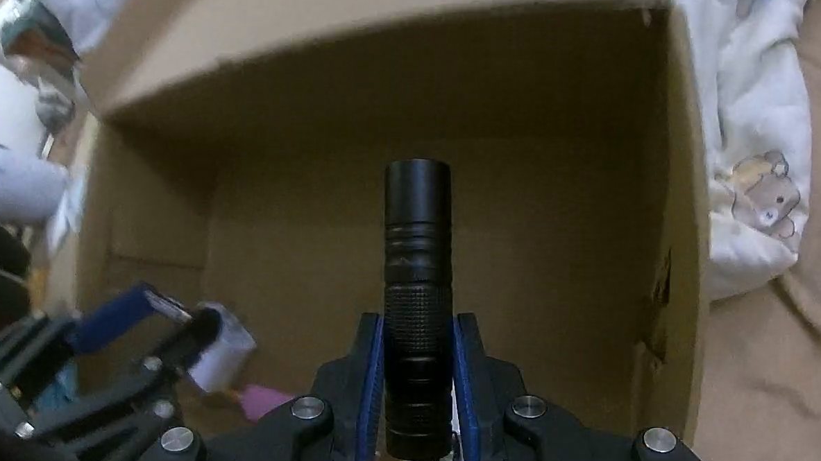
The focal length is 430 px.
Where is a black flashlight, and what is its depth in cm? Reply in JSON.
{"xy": [418, 294], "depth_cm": 11.2}
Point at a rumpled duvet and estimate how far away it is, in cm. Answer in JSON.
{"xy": [751, 30], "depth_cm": 17.8}
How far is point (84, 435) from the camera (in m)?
0.097
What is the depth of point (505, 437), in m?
0.071
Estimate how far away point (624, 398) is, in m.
0.164
